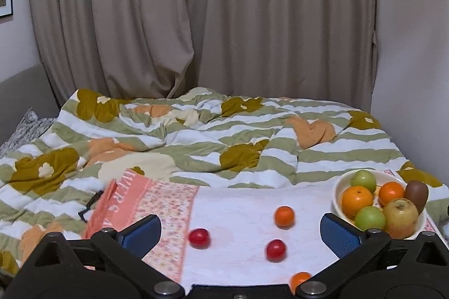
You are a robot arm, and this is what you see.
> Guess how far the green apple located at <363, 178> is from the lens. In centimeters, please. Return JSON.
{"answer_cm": 44.2}
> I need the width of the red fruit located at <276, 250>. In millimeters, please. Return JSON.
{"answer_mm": 31}
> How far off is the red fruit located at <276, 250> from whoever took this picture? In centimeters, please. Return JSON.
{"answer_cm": 35.3}
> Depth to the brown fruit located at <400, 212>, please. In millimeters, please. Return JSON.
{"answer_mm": 346}
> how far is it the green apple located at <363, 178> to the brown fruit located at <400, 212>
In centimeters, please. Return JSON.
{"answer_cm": 11.3}
